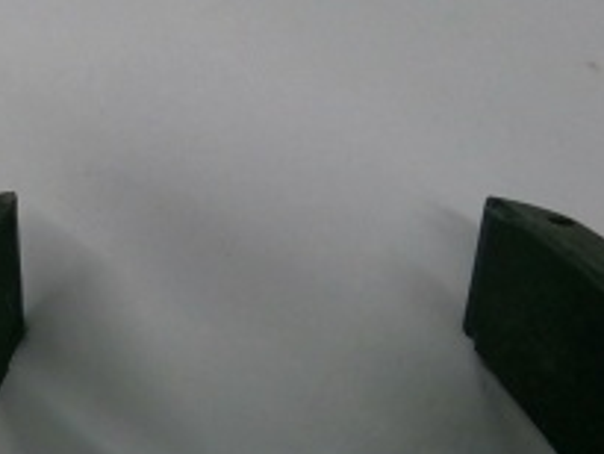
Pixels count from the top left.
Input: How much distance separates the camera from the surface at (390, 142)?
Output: 12.6 cm
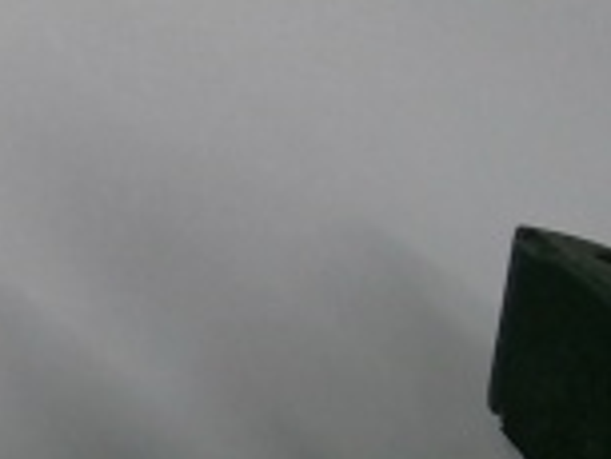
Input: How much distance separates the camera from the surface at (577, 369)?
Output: 8.9 cm
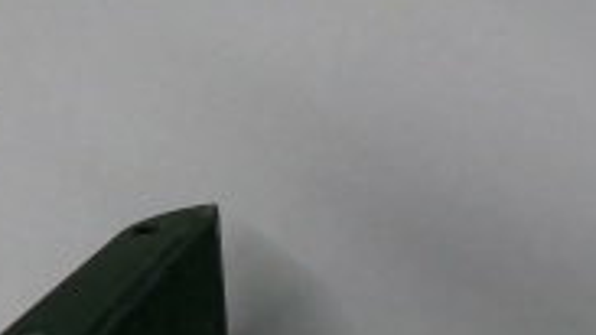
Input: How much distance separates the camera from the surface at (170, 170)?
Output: 12.2 cm
